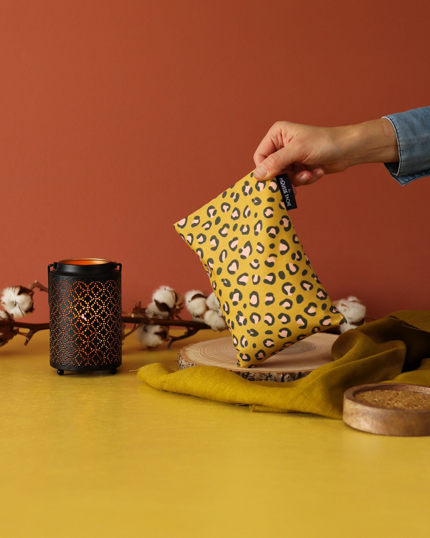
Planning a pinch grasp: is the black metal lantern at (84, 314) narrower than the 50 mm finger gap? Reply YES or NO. NO.
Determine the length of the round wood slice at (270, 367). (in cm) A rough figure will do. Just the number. 19
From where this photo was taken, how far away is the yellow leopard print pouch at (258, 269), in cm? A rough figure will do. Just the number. 108
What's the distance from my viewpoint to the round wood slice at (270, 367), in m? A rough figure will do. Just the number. 1.12
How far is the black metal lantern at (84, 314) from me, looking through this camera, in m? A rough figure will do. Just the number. 1.15
